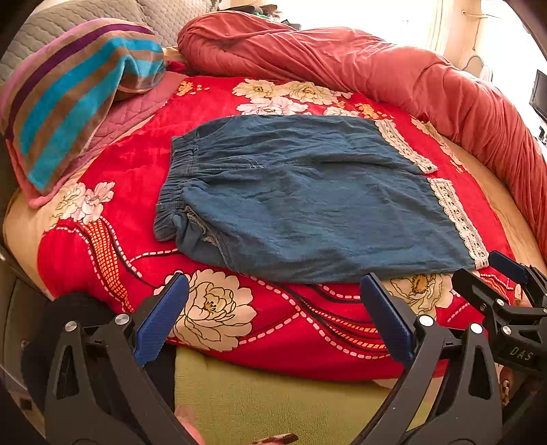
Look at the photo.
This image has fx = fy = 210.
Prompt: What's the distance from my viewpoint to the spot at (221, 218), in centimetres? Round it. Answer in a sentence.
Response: The estimated depth of the spot at (221, 218) from the camera is 20 centimetres.

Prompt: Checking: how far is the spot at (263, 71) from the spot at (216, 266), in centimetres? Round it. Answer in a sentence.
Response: The distance separating the spot at (263, 71) and the spot at (216, 266) is roughly 69 centimetres.

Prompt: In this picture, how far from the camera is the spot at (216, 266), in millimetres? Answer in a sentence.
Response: Along the camera's viewing axis, the spot at (216, 266) is 200 millimetres out.

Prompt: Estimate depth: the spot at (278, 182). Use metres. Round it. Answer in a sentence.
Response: Along the camera's viewing axis, the spot at (278, 182) is 0.27 metres out.

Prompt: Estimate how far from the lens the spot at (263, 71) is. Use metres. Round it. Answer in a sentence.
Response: The estimated depth of the spot at (263, 71) from the camera is 0.60 metres.

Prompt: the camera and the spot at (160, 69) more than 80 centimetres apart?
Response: no

